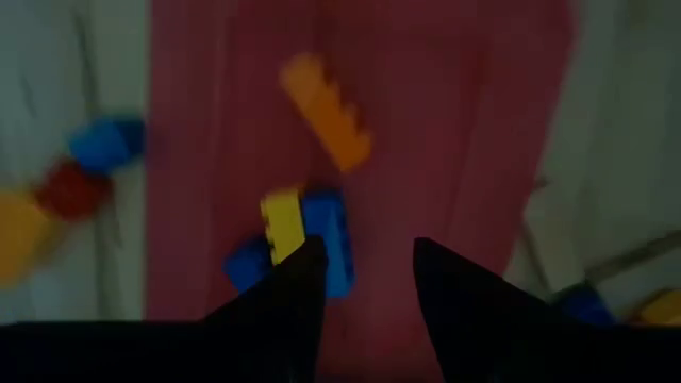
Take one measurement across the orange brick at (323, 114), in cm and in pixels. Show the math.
Physical size ≈ 2.4 cm
Edges: (309, 124), (344, 100)
Apparent size = √((344 - 309)² + (124 - 100)²) = 42 px
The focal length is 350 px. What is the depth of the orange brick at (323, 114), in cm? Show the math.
Distance = focal length · physical size / apparent size = 350 · 2.4 / 42 = 20.0 cm
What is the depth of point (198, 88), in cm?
22.0
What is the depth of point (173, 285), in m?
0.253
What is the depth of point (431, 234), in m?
0.242
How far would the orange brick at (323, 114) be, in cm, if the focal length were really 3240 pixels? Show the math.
Distance = focal length · physical size / apparent size = 3240 · 2.4 / 42 = 185.1 cm
